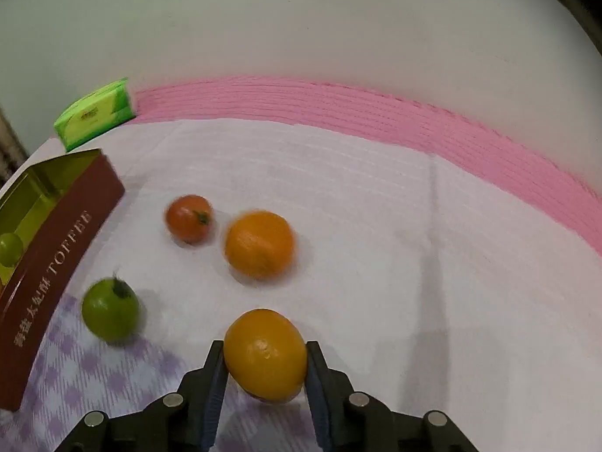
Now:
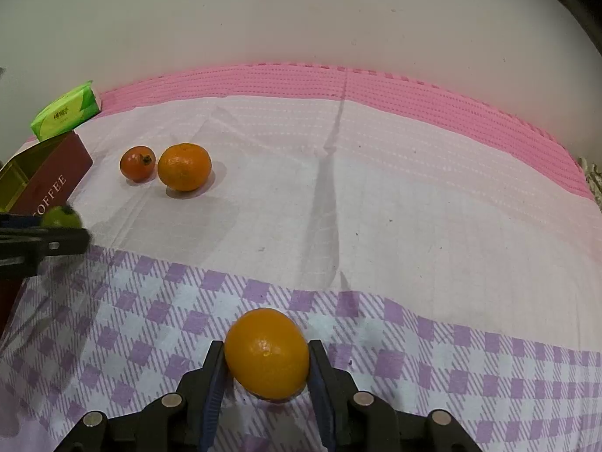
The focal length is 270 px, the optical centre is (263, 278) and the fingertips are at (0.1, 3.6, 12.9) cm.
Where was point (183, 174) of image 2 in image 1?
[265, 265]
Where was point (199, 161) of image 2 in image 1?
[282, 246]
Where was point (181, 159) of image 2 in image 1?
[260, 241]
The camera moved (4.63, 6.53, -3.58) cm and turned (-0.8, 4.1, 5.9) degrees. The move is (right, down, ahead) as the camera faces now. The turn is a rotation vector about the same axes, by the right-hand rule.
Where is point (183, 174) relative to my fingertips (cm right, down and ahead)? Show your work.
Match in image 1: (265, 265)
Lens distortion: too large to triangulate
Depth ~ 17.4 cm
Right of the camera ~ -5.6 cm
Down from the camera ~ -7.4 cm
Offset = (right, down, depth) - fingertips = (-5.6, -7.4, 17.4) - (0.1, 3.6, 12.9) = (-5.7, -11.0, 4.5) cm
Between the fingers? no
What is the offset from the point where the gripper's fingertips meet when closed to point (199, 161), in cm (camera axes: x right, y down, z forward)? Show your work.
Match in image 1: (282, 246)
Lens distortion: too large to triangulate
Depth ~ 17.6 cm
Right of the camera ~ -4.6 cm
Down from the camera ~ -8.3 cm
Offset = (right, down, depth) - fingertips = (-4.6, -8.3, 17.6) - (0.1, 3.6, 12.9) = (-4.7, -11.9, 4.7) cm
Between the fingers? no
